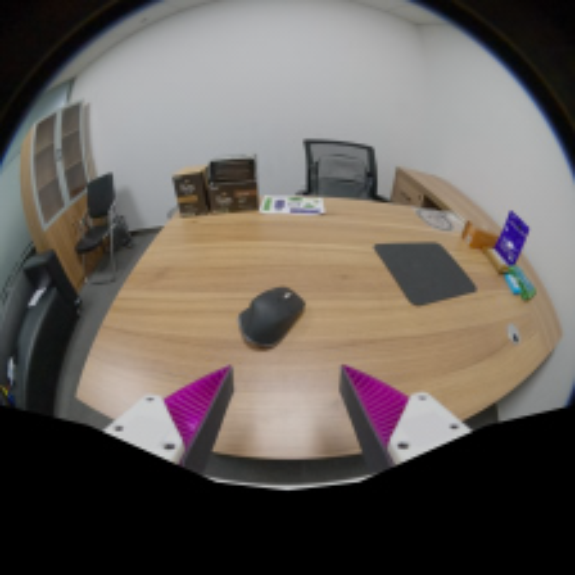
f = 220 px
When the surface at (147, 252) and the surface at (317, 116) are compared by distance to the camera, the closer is the surface at (147, 252).
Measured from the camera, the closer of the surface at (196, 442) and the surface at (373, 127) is the surface at (196, 442).
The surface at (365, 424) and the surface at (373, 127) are 1.95m apart.
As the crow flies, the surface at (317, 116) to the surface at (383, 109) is 0.57m.
